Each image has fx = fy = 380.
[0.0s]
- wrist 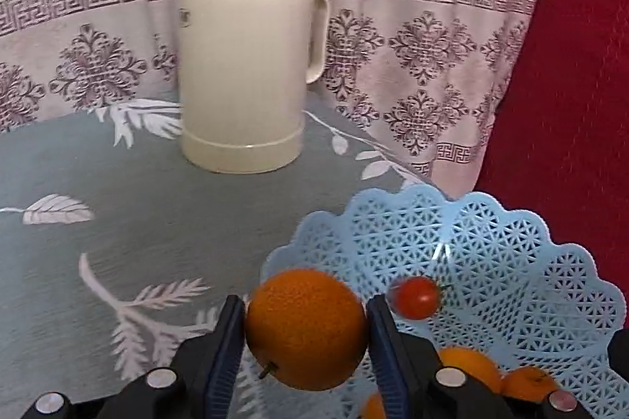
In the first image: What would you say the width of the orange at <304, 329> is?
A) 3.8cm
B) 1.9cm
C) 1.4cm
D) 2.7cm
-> A)
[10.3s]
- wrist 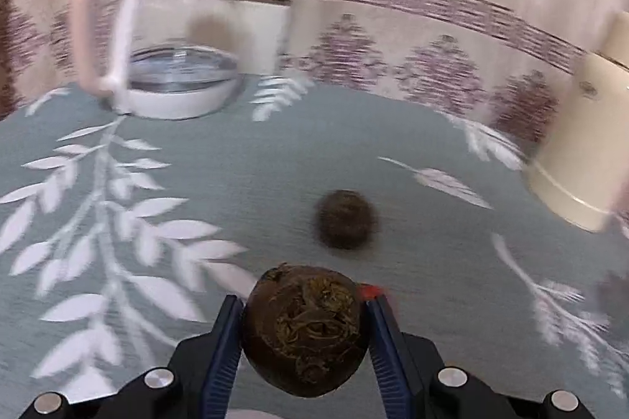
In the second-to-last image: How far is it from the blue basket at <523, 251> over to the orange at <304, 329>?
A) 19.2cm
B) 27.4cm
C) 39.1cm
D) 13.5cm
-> A)
